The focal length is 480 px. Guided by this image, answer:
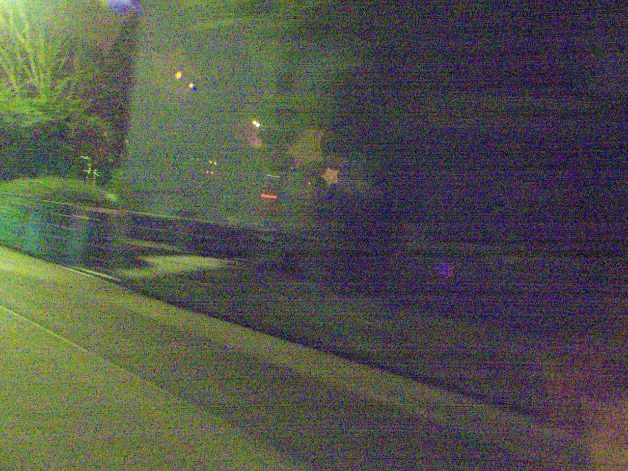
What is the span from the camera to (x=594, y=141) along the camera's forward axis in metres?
6.78

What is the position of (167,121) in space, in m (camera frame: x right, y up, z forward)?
(-4.09, 3.09, 14.13)

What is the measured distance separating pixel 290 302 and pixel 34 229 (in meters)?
5.91

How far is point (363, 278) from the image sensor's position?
869 centimetres

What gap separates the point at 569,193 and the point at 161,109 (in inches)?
430

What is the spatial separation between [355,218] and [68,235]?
5561 millimetres

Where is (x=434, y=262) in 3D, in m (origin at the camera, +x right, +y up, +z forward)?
(3.03, -0.63, 11.89)

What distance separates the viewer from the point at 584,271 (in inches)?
352

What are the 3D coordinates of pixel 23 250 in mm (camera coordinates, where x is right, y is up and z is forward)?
(-5775, -279, 10392)

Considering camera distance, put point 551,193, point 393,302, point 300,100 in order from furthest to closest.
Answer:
point 551,193 > point 393,302 > point 300,100

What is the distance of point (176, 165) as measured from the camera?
14.1 metres

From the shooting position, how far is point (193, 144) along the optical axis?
45.6 feet

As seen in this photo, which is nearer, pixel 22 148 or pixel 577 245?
pixel 577 245

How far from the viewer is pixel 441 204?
39.0ft

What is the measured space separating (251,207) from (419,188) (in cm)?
455

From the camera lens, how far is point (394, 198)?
8763 millimetres

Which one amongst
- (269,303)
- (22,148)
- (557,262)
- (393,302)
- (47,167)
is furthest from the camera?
(47,167)

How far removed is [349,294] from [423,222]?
4.40 meters

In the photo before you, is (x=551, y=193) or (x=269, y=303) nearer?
(x=269, y=303)

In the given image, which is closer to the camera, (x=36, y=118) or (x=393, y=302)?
(x=393, y=302)

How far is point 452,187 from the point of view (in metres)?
11.8

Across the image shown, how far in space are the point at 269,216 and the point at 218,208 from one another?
1.66m

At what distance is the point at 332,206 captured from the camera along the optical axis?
885 cm
